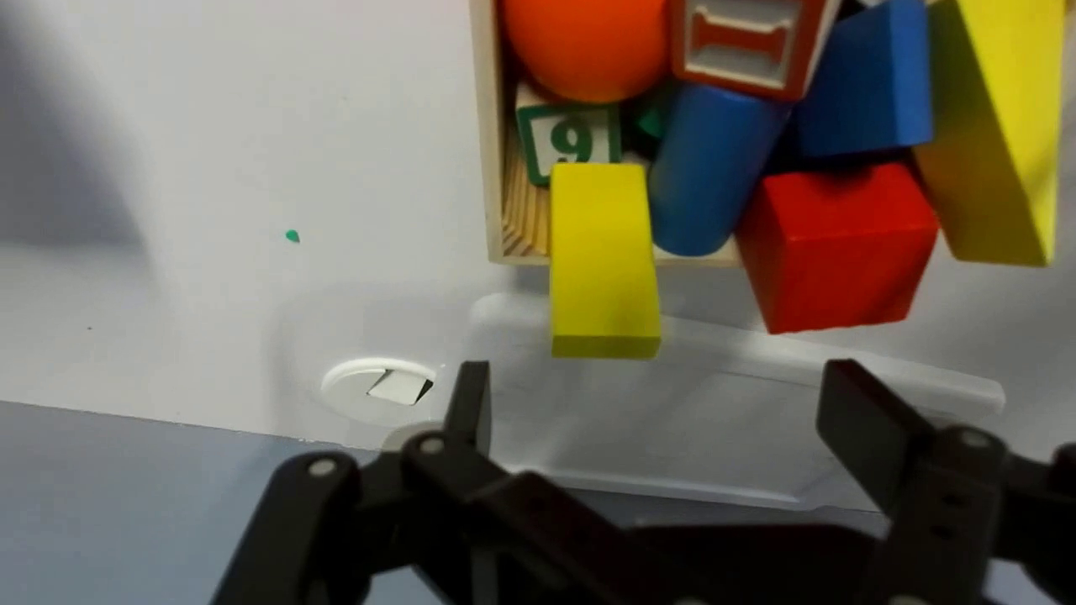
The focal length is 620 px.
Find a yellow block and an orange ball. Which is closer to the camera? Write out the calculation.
Yellow block: pixel (603, 278), depth ≈ 17.0 cm
Orange ball: pixel (588, 43), depth ≈ 13.8 cm
Depths: 13.8 < 17.0
Closer: orange ball
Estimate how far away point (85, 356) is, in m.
0.35
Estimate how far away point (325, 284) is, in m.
0.30
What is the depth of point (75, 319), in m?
0.32
